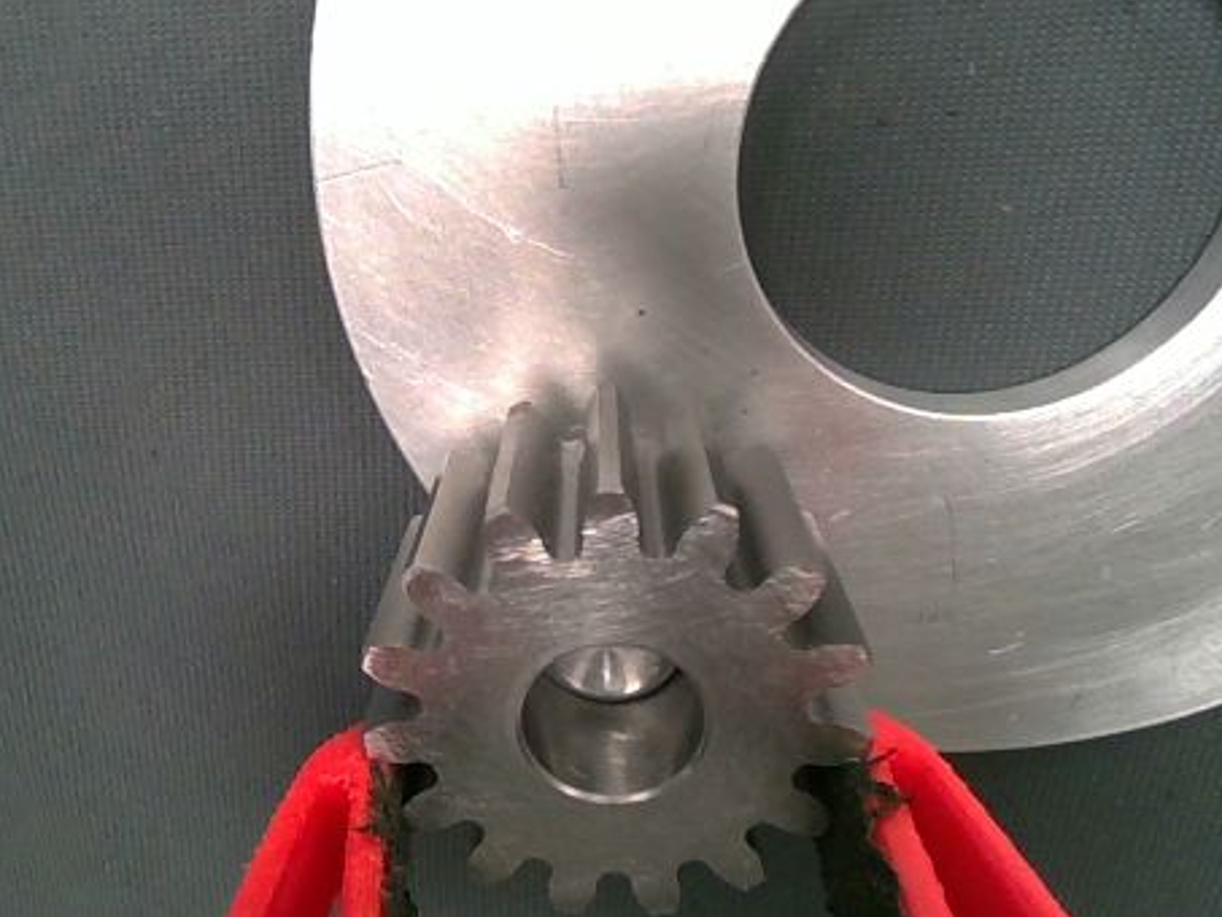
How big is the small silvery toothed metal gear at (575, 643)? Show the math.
Actual size: about 3.9 cm
Edge pixels: (391, 571), (858, 754)
Apparent size = sqrt((858 - 391)^2 + (754 - 571)^2) = 502 px
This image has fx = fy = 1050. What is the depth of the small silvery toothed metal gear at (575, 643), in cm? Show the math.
Distance = focal length * actual size / apparent size = 1050 * 3.9 / 502 = 8.2 cm
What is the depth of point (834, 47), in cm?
10.3
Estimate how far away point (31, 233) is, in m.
0.120
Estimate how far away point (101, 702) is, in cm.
14.6
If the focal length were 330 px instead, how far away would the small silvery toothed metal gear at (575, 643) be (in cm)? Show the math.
Distance = focal length * actual size / apparent size = 330 * 3.9 / 502 = 2.6 cm
